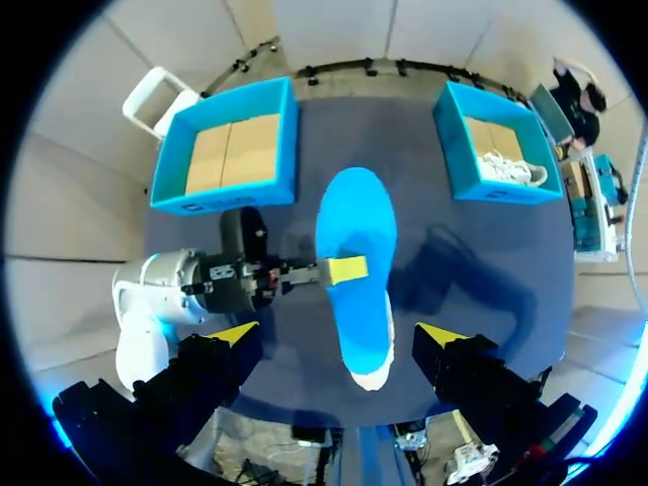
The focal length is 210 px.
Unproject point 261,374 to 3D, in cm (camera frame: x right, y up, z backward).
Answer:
(-21.0, -34.3, -48.7)

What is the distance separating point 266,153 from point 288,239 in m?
0.246

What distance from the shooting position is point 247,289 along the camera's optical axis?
7.32 inches

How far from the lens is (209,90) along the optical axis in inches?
54.77

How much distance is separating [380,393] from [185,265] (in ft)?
1.779

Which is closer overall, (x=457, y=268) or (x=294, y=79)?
(x=457, y=268)

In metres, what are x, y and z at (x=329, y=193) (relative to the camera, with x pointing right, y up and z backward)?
(-0.010, 0.064, -0.241)

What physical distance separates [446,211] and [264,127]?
0.550 m

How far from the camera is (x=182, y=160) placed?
0.482m

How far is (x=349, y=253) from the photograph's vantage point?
22.5cm

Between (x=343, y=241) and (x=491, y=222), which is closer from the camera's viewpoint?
(x=343, y=241)

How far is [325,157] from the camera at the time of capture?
20.11 inches

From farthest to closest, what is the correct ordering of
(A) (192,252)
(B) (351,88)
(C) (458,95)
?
(B) (351,88)
(C) (458,95)
(A) (192,252)

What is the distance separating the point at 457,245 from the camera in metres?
0.487

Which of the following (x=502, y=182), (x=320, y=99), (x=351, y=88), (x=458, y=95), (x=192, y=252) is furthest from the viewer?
(x=351, y=88)

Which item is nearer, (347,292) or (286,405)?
(347,292)

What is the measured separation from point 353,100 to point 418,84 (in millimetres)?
1425

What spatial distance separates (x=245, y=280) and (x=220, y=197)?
0.317 meters

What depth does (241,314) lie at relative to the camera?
0.496 m

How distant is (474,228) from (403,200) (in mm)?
214

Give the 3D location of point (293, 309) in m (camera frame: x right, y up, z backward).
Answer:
(-0.109, -0.145, -0.493)

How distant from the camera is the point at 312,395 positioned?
478 mm

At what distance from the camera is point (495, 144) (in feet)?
1.607
